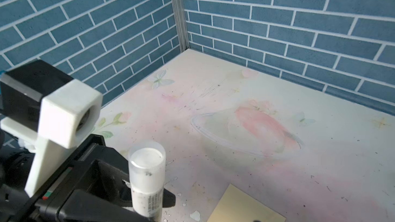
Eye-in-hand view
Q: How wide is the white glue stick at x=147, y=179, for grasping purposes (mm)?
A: 24 millimetres.
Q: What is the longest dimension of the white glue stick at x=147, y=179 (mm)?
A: 53 millimetres.
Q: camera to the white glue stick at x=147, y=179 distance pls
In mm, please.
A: 119 millimetres.
